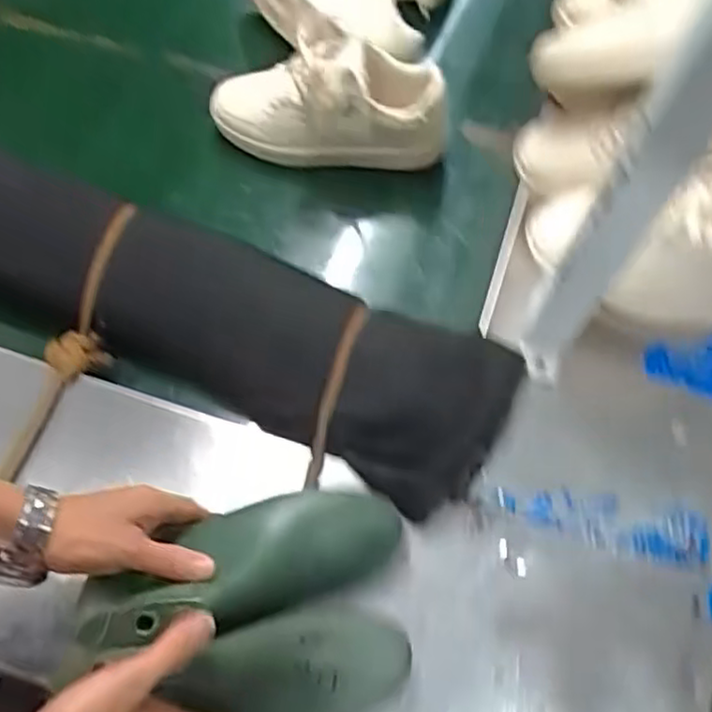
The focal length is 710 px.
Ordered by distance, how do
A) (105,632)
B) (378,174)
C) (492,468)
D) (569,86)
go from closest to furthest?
(105,632) < (492,468) < (569,86) < (378,174)

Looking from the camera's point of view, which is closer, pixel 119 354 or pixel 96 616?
pixel 96 616

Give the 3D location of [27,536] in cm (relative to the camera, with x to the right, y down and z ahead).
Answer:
(-20.7, 11.4, 44.7)

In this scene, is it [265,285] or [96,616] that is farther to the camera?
[265,285]

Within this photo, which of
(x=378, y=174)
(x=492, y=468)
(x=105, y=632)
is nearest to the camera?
(x=105, y=632)

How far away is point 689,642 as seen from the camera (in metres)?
0.539

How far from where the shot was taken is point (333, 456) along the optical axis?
62.2 cm

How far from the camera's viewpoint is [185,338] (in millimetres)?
643

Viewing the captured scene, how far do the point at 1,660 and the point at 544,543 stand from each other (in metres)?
0.437

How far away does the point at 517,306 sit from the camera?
0.652 m

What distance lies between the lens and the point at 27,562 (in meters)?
0.451

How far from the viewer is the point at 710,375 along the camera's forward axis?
26.18 inches

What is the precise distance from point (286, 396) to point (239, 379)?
4.6 centimetres

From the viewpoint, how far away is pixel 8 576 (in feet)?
1.473

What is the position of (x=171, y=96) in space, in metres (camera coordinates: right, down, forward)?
(-0.219, -0.309, 0.843)

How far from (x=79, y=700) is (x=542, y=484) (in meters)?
0.393

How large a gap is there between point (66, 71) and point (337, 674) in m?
0.762

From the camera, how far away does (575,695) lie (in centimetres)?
55.0

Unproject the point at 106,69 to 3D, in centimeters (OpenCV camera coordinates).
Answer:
(-31.0, -35.6, 87.9)

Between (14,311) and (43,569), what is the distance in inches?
13.11

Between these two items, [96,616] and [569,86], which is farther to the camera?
[569,86]

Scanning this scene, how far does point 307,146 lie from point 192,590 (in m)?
0.495

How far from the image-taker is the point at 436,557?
588 mm
